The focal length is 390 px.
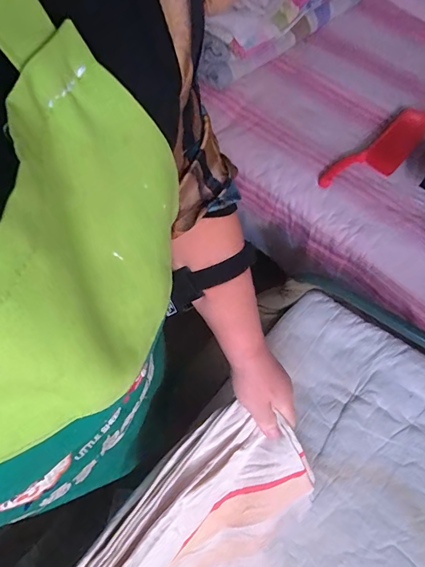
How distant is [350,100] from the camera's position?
3.685ft

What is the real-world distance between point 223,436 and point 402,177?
2.656ft

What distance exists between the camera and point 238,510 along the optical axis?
0.450 meters

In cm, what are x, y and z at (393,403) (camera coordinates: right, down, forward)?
(31.6, 21.0, 66.6)

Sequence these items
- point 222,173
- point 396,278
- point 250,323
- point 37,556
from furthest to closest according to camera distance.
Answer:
point 396,278 → point 37,556 → point 250,323 → point 222,173

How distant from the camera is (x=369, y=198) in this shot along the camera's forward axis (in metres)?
0.926

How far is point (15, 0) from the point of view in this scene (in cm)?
13.0

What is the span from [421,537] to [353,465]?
5.37 inches

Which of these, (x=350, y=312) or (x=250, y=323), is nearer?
(x=250, y=323)

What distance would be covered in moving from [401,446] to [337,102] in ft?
3.015

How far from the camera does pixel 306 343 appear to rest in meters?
0.701

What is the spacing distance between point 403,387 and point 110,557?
545 mm

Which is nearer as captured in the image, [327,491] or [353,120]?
[327,491]

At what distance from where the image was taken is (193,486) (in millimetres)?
404

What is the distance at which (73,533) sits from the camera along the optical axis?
555mm

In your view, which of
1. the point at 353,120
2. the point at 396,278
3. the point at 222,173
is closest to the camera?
the point at 222,173

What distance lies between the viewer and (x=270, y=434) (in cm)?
42.9

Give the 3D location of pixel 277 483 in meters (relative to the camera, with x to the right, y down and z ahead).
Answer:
(0.076, 0.234, 0.436)

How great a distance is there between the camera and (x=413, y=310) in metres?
0.830

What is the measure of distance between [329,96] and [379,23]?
0.382 meters

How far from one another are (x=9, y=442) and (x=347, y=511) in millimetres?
591

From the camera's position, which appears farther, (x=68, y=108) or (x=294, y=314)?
(x=294, y=314)

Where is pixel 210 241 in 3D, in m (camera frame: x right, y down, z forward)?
(-0.002, -0.037, 0.364)
